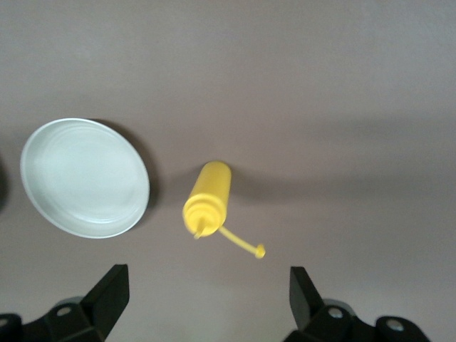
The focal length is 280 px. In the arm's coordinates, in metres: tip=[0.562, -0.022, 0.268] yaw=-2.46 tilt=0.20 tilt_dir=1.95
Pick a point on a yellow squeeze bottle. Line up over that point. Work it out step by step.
Yellow squeeze bottle: at (204, 208)
Spot straight below the gripper: (231, 157)
Error right in the image ≈ -0.022 m
Error up in the image ≈ -0.019 m
Image right, in the arm's axes = (cos(yaw), sin(yaw)) = (cos(-2.46), sin(-2.46)) = (-0.777, -0.630)
Image up, in the arm's axes = (-sin(yaw), cos(yaw)) = (0.630, -0.777)
Move = error right * image right + error up * image up = -0.022 * (-0.777, -0.630) + (-0.019) * (0.630, -0.777) = (0.005, 0.029) m
New position = tip + move = (0.562, -0.022) + (0.005, 0.029) = (0.567, 0.007) m
Length of the move = sqrt(0.005^2 + 0.029^2) = 0.029 m
Already lined up (within 0.02 m)? 0.029 >= 0.02, so no
